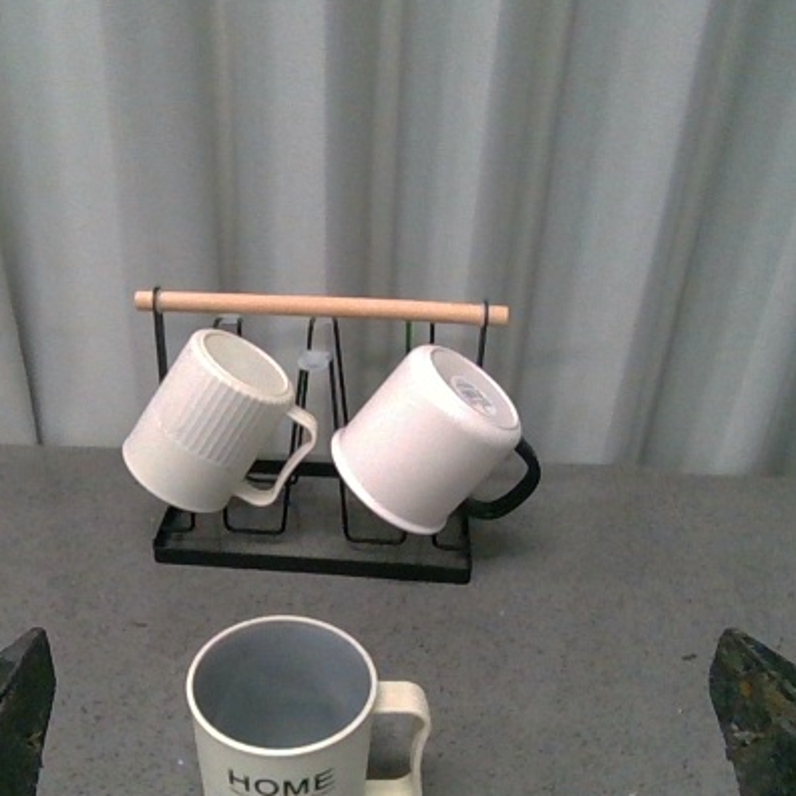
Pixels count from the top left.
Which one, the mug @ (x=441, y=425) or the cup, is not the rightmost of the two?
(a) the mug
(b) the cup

(b)

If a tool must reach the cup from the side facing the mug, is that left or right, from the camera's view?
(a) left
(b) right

(b)

